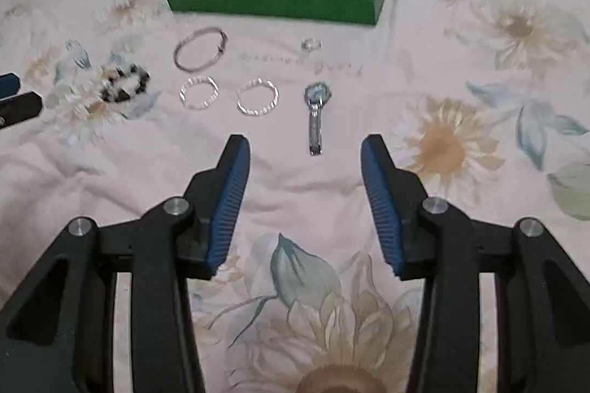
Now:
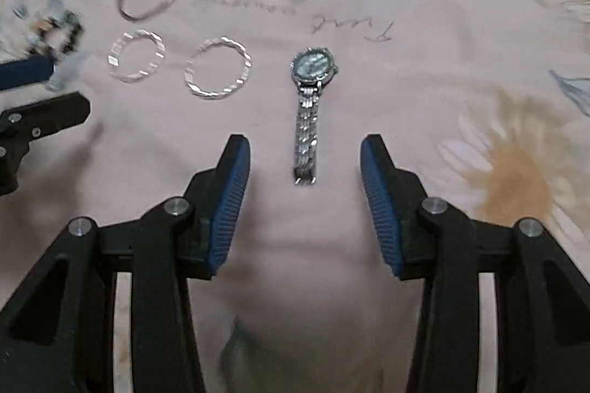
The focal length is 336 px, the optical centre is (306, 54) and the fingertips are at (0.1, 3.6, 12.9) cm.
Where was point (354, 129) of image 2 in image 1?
[343, 125]
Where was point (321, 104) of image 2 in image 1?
[322, 113]
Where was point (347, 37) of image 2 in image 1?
[336, 75]
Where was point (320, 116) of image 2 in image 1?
[322, 120]
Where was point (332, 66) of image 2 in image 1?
[328, 92]
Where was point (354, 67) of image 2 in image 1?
[341, 91]
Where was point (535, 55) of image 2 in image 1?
[456, 75]
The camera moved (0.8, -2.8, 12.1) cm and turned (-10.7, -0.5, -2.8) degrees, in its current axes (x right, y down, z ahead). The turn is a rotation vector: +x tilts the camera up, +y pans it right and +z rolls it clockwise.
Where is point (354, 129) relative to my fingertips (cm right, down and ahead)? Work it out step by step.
Same point in image 1: (343, 125)
Lens distortion: small
Corrected for the turn = (343, 125) rotated by (10.7, 0.5, 2.8) degrees = (343, 63)
Disparity in y = 63 - 129 = -66 px
Pixels from centre = 63 - 54 = 9 px
Depth = (focal length * move down - pixels from centre * move ahead) / disparity = (336 * (-2.8) - 9 * 12.1) / (-66) = (-940.8 - 108.9) / (-66) = -1049.7 / (-66) = 15.9 cm
Right of the camera = (x - centre x) * depth / focal length = (354 - 306) * 15.9 / 336 = 2.3 cm
Down from the camera = (y - centre y) * depth / focal length = (129 - 54) * 15.9 / 336 = 3.5 cm
From the fingertips = (right, down, depth) - fingertips = (2.3, 3.5, 15.9) - (0.1, 3.6, 12.9) = (2.2, -0.1, 3.0) cm
Between the fingers? no
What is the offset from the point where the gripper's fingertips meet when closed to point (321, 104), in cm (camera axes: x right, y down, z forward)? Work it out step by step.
Same point in image 1: (322, 113)
Lens distortion: small
Corrected for the turn = (322, 113) rotated by (10.7, 0.5, 2.8) degrees = (323, 50)
Disparity in y = 50 - 104 = -54 px
Pixels from centre = 50 - 54 = -4 px
Depth = (focal length * move down - pixels from centre * move ahead) / disparity = (336 * (-2.8) - (-4) * 12.1) / (-54) = (-940.8 - (-48.4)) / (-54) = -892.4 / (-54) = 16.5 cm
Right of the camera = (x - centre x) * depth / focal length = (321 - 306) * 16.5 / 336 = 0.7 cm
Down from the camera = (y - centre y) * depth / focal length = (104 - 54) * 16.5 / 336 = 2.5 cm
From the fingertips = (right, down, depth) - fingertips = (0.7, 2.5, 16.5) - (0.1, 3.6, 12.9) = (0.6, -1.1, 3.6) cm
Between the fingers? no
